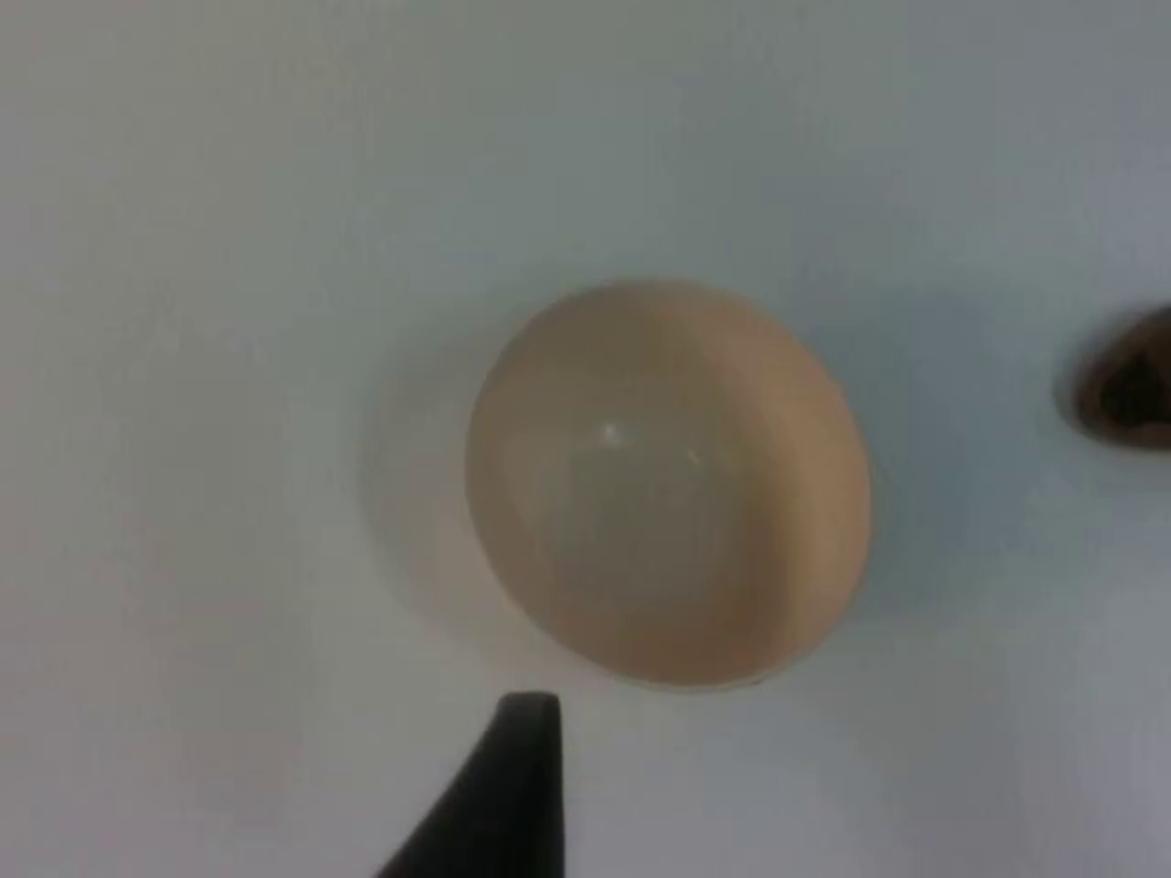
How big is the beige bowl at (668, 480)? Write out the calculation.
Actual size ≈ 14.1 cm
Edges: (667, 282), (667, 683)
Apparent size = 683 − 282 = 401 px
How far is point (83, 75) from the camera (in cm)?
45.0
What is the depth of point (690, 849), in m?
0.404
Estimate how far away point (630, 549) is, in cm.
43.6
